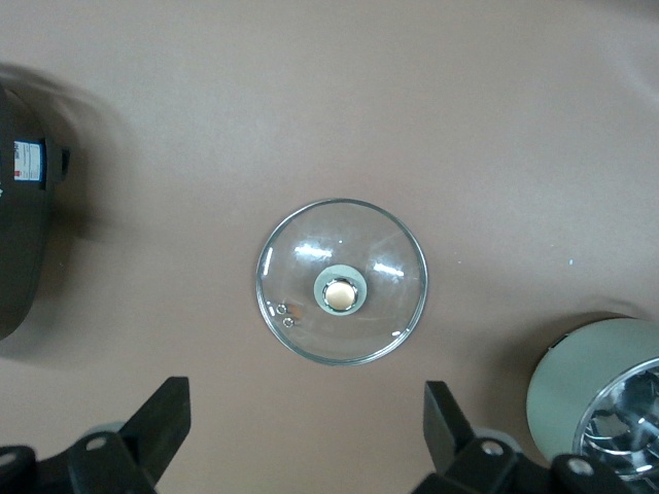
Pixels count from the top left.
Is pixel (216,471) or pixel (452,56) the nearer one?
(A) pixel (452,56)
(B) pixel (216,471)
A

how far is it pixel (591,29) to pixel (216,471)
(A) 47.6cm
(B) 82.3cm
B

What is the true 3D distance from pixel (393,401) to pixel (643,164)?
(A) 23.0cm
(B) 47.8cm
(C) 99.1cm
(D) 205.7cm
B

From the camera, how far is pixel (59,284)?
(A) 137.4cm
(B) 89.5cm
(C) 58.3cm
C

